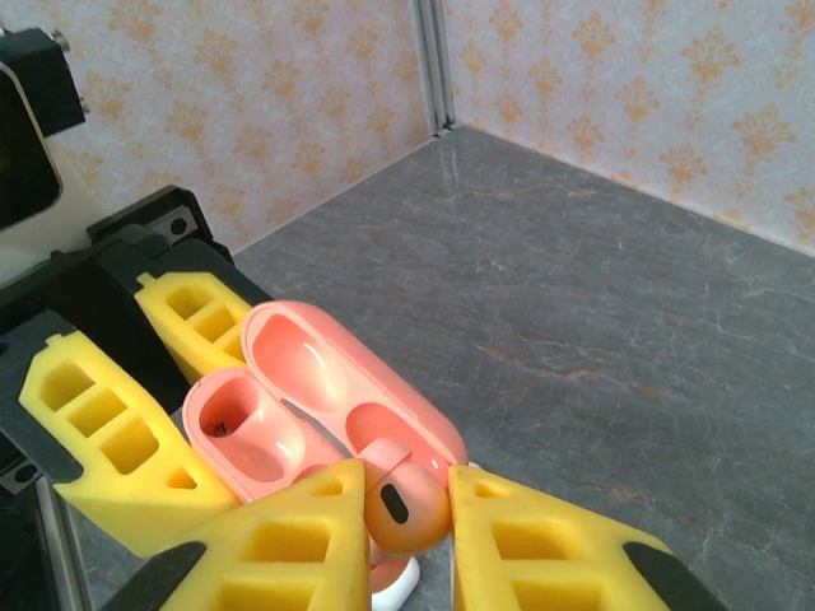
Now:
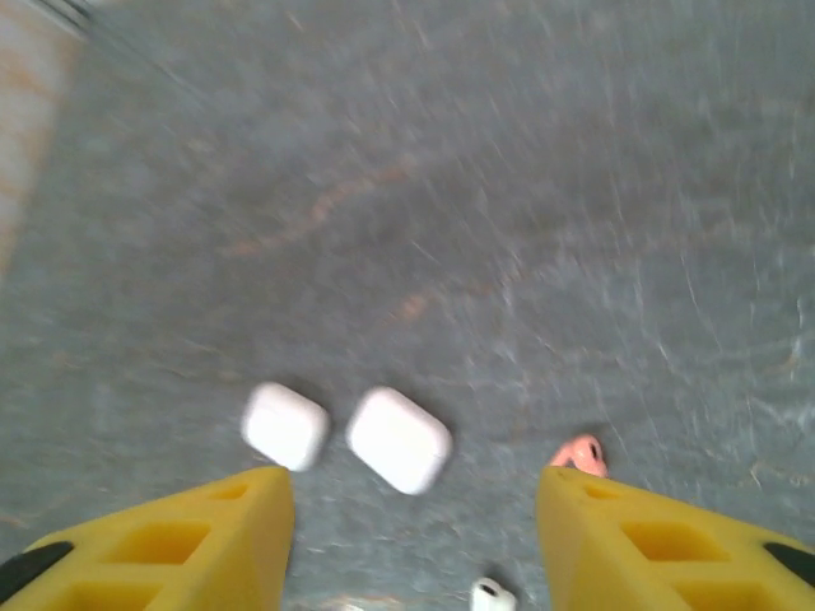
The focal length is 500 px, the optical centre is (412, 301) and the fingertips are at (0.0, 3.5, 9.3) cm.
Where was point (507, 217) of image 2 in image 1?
[731, 486]
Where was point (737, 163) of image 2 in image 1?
out of view
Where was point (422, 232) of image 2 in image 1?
[654, 448]
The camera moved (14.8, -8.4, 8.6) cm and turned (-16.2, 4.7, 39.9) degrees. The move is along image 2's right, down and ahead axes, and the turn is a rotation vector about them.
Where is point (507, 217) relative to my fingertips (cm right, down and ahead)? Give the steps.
In image 1: (731, 486)
Lens distortion: small
Corrected for the turn = (731, 486) rotated by (16.2, -4.7, -39.9) degrees = (674, 125)
Disparity in x = 674 - 507 = 167 px
Pixels from centre = 674 - 412 = 262 px
Depth = (focal length * move right - pixels from centre * move ahead) / disparity = (500 * 14.8 - 262 * 8.6) / 167 = (7400 - 2253.2) / 167 = 5146.8 / 167 = 30.8 cm
Right of the camera = (x - centre x) * depth / focal length = (507 - 412) * 30.8 / 500 = 5.9 cm
Down from the camera = (y - centre y) * depth / focal length = (217 - 301) * 30.8 / 500 = -5.2 cm
Offset = (right, down, depth) - fingertips = (5.9, -5.2, 30.8) - (0.0, 3.5, 9.3) = (5.9, -8.7, 21.5) cm
Between the fingers? no
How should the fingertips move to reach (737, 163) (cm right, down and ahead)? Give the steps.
In image 1: out of view, so can't triangulate
Depth by eye ≈ 24.9 cm
Right of the camera ≈ 16.4 cm
Down from the camera ≈ -7.0 cm
Offset = (right, down, depth) - fingertips = (16.4, -7.0, 24.9) - (0.0, 3.5, 9.3) = (16.4, -10.5, 15.6) cm
Between the fingers? no
